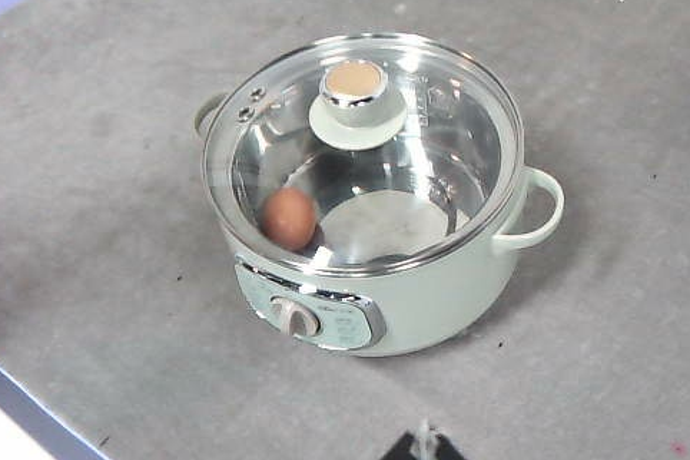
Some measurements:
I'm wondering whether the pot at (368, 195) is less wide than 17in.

Yes

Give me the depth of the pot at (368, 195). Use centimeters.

Looks like 58.5cm.

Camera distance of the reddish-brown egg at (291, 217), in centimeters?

It's 51.0cm away.

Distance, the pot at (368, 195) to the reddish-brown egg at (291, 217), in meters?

Around 0.098m.

